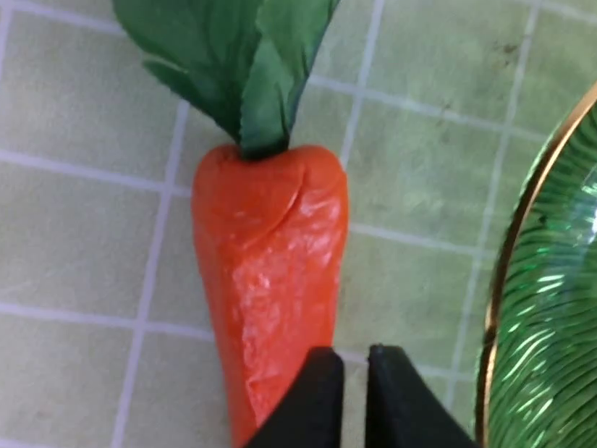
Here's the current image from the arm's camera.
So how far away from us is point (52, 77) in this picture (cm)? Roughly is fine. Digits only.
Answer:
18
Need depth of point (116, 317) from the camera. Give it in cm. Roughly is fine. Digits only.
Answer:
18
How far does the camera sit from point (417, 107) (cm)? Roughly is fine. Digits only.
Answer:
19
the depth at point (537, 36) (cm)? Roughly is fine. Digits only.
Answer:
20
What distance is point (499, 45) from the camera at (cm)? Roughly is fine. Digits only.
Answer:
20
Along the viewing direction, how far away is point (317, 349) (cm)? Roughly is fine. Digits only.
Answer:
11
What distance is point (312, 310) from the camera at (cm)? Roughly is fine. Digits only.
Answer:
16
